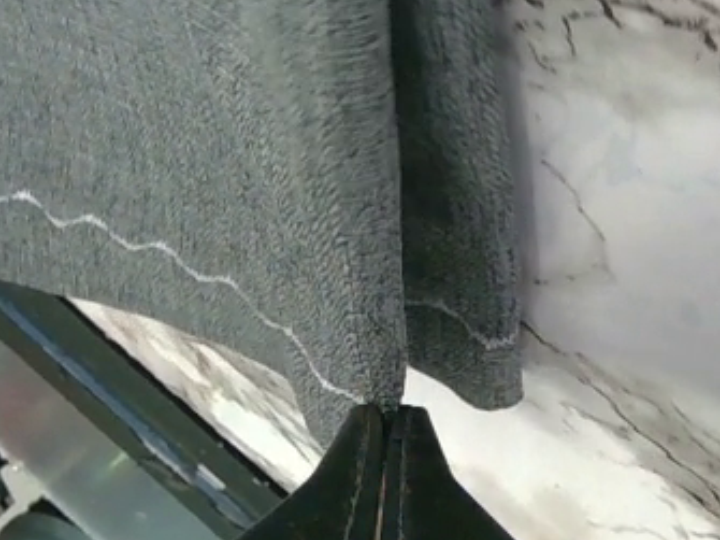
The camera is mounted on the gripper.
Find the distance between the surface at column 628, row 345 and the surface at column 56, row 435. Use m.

They're about 0.514 m apart.

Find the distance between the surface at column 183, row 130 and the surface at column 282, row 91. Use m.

They're about 0.044 m apart.

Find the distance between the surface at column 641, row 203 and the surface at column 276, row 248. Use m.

They're about 0.075 m apart.

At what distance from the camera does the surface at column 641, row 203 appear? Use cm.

It's about 12.4 cm away.

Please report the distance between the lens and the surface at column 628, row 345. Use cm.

Approximately 14.6 cm.

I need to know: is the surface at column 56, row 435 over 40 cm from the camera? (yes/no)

Yes

